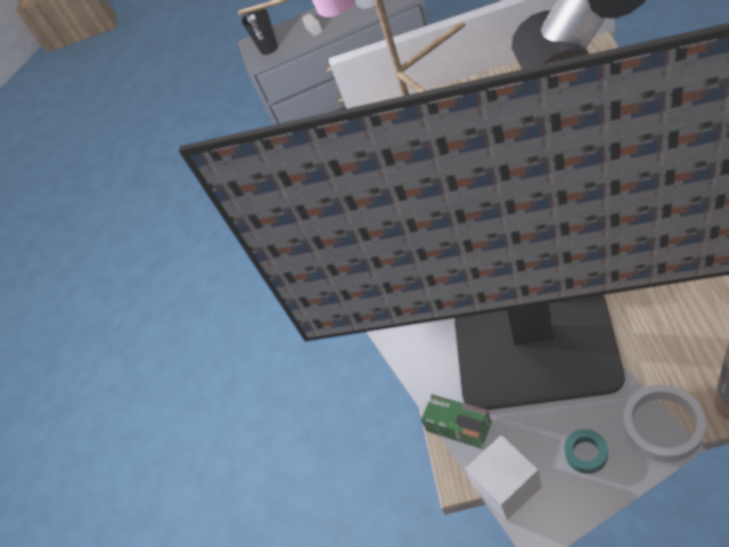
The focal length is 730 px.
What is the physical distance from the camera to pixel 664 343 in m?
0.993

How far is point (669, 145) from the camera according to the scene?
2.345ft

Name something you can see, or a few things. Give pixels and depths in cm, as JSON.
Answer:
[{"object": "monitor", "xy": [494, 209], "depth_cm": 78.7}, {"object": "box", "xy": [457, 421], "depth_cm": 96.3}, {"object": "cube", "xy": [504, 478], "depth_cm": 88.2}]

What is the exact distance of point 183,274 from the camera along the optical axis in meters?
2.551

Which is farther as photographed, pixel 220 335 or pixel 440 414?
pixel 220 335

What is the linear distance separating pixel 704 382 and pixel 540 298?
0.246 meters

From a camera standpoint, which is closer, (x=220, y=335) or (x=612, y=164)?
(x=612, y=164)

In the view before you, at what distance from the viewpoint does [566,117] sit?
685mm

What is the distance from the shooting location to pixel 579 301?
1052 millimetres

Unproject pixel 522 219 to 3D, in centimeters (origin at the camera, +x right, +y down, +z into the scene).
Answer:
(17.3, -6.0, 80.2)

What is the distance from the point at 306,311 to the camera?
3.096 feet

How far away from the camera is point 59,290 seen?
8.773 ft

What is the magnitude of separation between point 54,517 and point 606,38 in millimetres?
1937

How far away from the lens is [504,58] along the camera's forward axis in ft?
4.568

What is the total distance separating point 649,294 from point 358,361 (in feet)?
3.979

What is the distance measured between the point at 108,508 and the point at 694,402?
1.726 meters

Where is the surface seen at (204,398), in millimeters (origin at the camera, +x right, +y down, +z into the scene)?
(-489, 381, 2225)

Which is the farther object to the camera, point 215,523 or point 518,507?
point 215,523
